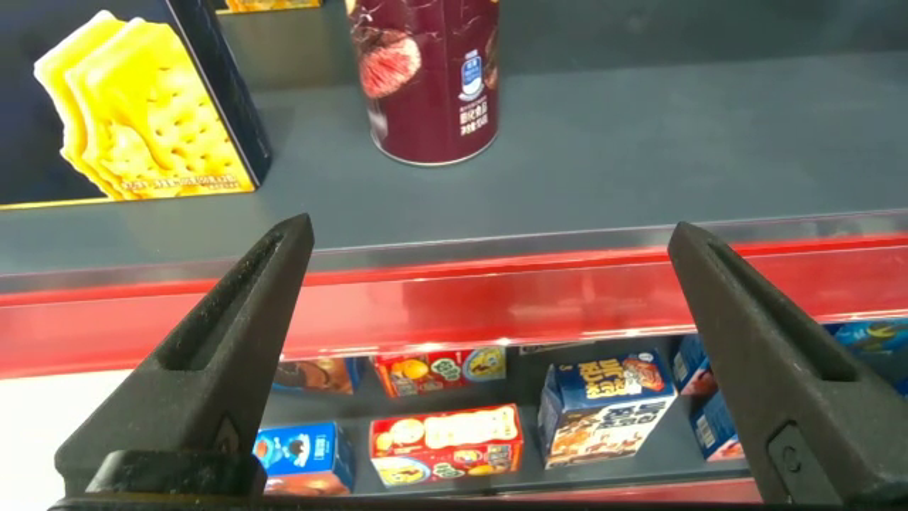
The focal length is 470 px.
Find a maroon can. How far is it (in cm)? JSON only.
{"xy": [424, 78], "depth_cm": 19.8}
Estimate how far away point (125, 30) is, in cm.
17.2
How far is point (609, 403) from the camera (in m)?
0.412
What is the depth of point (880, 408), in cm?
7.1
